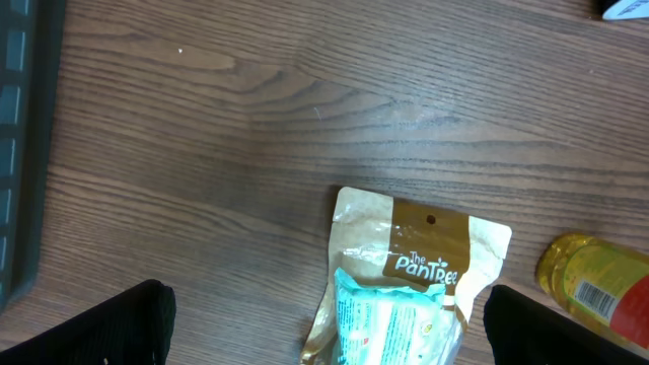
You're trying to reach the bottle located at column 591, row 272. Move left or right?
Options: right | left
right
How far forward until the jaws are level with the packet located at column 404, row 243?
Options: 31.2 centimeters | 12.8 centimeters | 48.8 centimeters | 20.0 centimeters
12.8 centimeters
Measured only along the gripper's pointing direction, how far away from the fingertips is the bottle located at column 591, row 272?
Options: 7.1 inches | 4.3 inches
4.3 inches
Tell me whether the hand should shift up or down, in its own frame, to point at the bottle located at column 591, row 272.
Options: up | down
down
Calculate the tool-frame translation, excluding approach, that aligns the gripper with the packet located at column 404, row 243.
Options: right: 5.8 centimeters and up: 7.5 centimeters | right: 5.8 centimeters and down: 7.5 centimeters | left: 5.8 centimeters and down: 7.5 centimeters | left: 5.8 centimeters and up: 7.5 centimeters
right: 5.8 centimeters and down: 7.5 centimeters
